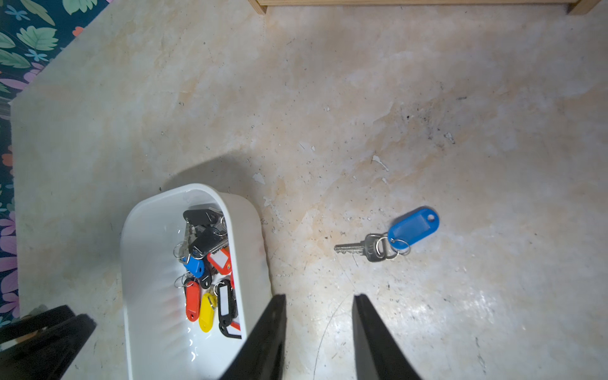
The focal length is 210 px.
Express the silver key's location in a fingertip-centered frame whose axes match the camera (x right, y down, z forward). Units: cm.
[5.3, 0.7, 11.7]

